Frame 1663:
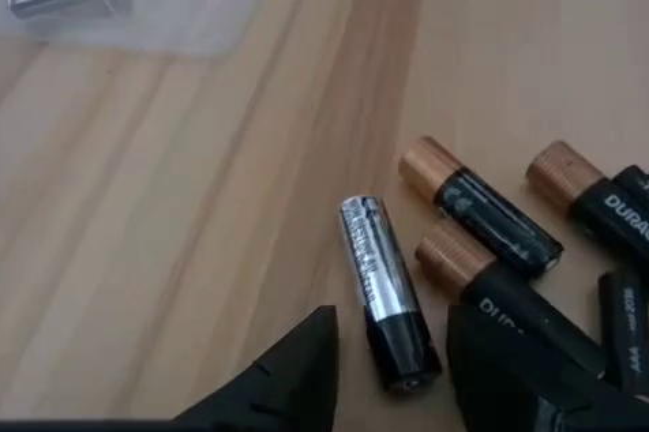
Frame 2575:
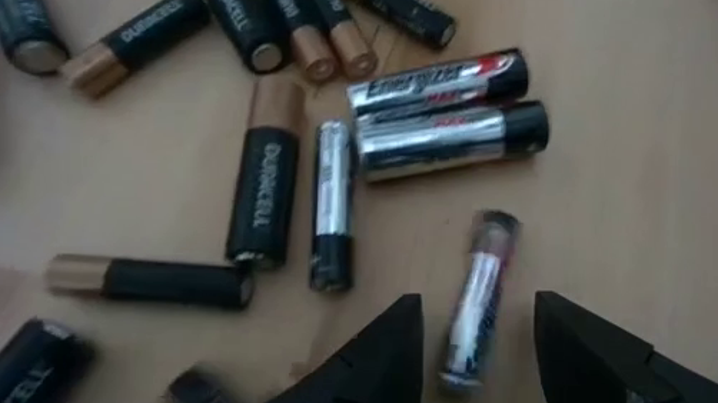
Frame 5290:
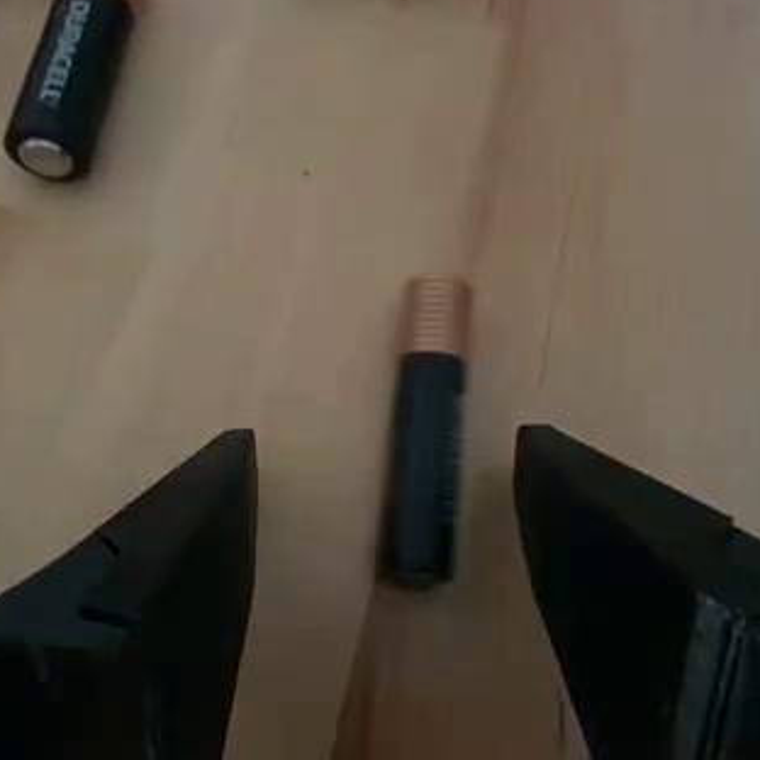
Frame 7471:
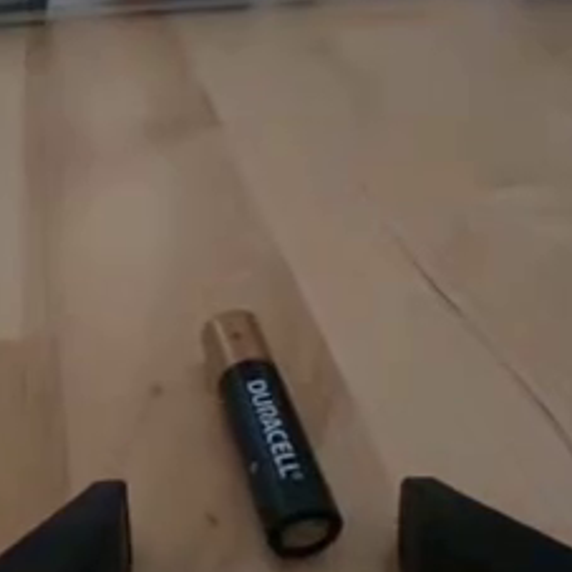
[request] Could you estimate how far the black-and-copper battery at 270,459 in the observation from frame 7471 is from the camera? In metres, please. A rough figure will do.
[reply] about 0.11 meters
